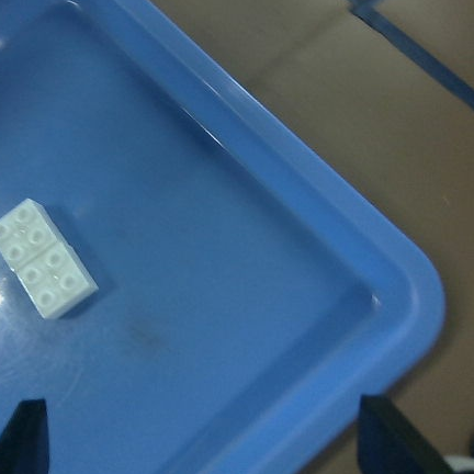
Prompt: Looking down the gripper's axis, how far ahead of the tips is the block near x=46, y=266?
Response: 14.8 centimeters.

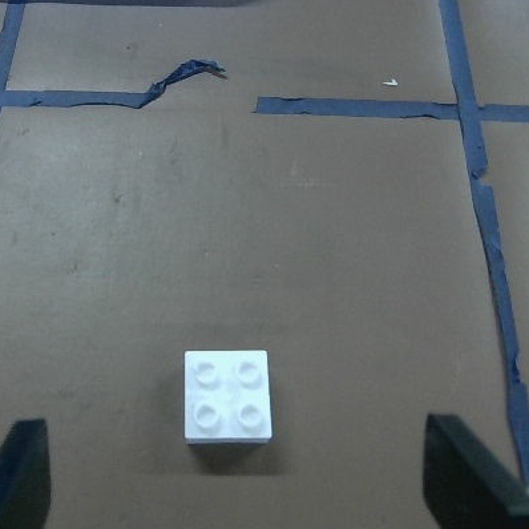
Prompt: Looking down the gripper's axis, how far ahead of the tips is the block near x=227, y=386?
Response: 6.9 centimeters.

